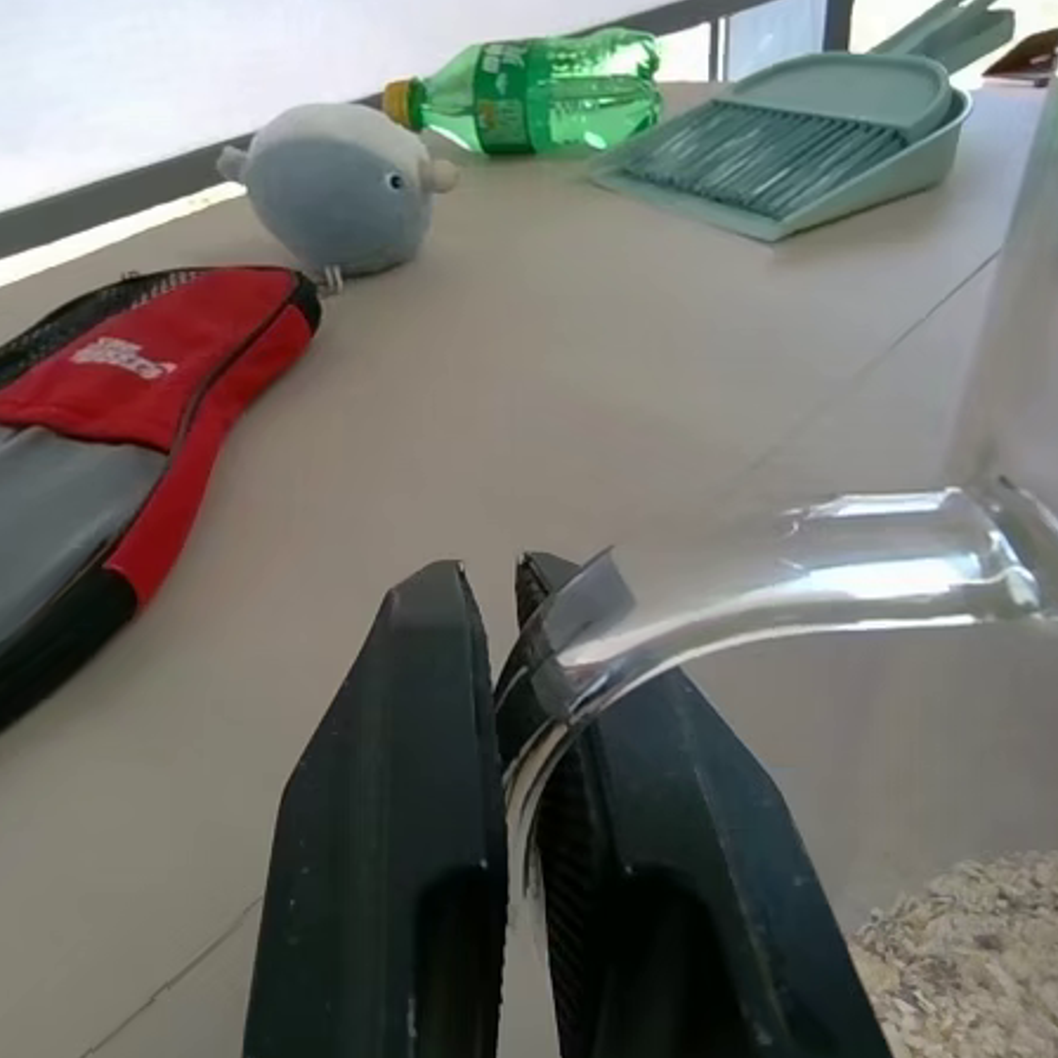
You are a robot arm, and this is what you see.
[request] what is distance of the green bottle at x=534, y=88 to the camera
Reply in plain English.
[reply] Measured from the camera, the green bottle at x=534, y=88 is 529 millimetres away.
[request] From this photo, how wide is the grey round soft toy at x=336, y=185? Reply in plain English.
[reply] Width-wise, the grey round soft toy at x=336, y=185 comes in at 83 millimetres.
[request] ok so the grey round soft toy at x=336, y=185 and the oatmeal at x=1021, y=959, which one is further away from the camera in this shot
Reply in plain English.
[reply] Of the grey round soft toy at x=336, y=185 and the oatmeal at x=1021, y=959, the one farther from the camera is the grey round soft toy.
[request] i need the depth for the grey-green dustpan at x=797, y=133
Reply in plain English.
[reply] In this image, the depth of the grey-green dustpan at x=797, y=133 is roughly 442 millimetres.
